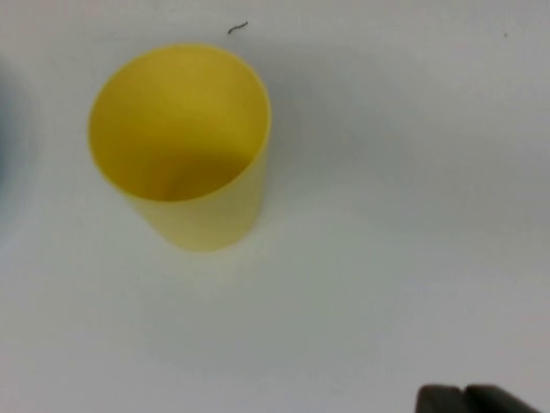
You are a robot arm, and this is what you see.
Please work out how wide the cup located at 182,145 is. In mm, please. 75 mm
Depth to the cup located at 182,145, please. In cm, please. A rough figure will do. 33 cm
